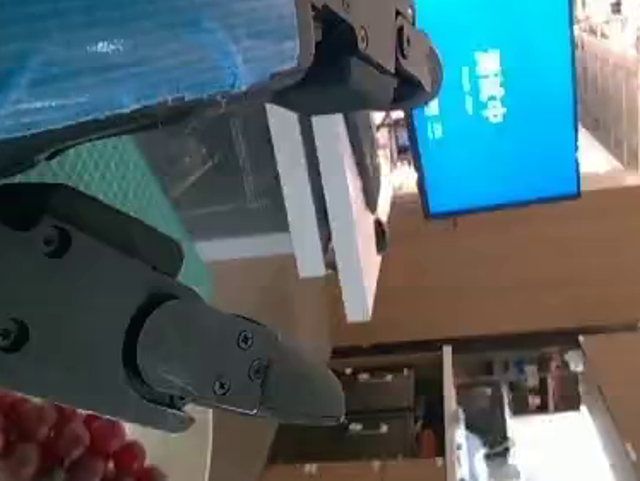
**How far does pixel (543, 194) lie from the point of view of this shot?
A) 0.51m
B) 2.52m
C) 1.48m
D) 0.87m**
C

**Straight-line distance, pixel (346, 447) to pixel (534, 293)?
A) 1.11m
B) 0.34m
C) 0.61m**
A

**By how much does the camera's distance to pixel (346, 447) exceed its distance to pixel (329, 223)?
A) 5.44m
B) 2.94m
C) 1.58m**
C

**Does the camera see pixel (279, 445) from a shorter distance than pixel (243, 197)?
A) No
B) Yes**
A

